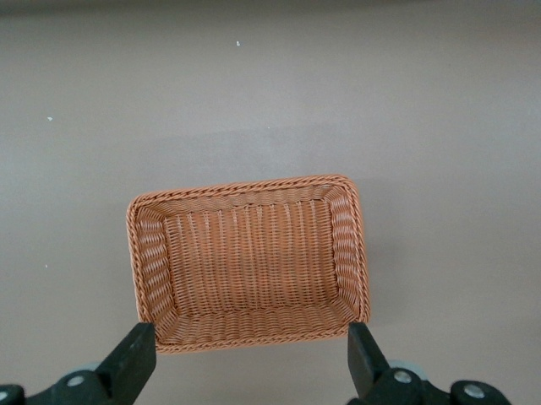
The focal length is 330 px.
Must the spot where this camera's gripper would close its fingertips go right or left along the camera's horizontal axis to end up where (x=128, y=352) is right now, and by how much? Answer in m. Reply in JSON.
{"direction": "left", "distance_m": 0.045}

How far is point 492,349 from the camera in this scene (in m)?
0.551

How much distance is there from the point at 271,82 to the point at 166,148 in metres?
0.203

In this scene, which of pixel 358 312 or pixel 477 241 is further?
pixel 477 241

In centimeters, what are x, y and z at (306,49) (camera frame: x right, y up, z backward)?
(5.4, 25.4, -52.7)

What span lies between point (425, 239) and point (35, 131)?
2.180 ft

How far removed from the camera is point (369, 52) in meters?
0.528

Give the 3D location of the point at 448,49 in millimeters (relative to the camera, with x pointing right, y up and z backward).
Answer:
(286, 256, -529)

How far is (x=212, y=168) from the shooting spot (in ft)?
1.753

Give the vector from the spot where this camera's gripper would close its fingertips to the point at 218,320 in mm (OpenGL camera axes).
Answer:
(-78, -122, -363)

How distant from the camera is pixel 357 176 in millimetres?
537

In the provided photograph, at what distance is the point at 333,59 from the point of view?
52.8 cm

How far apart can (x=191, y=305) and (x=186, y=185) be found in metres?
0.198

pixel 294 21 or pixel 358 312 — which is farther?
pixel 294 21

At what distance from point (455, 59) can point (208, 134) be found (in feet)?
1.382

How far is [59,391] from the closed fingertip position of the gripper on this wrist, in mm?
85

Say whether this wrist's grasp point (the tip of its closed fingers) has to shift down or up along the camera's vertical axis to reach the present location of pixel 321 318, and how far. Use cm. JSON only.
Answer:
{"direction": "down", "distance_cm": 11.3}

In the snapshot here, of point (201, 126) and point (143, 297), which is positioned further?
point (201, 126)

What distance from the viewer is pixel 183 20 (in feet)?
1.717

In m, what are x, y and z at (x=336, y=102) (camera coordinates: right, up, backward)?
(0.102, 0.169, -0.532)

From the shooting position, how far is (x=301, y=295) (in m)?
0.537

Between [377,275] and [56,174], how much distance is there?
555 millimetres

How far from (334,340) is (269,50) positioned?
19.35 inches

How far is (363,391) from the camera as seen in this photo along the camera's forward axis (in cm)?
11.7

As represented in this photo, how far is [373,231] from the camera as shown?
541mm
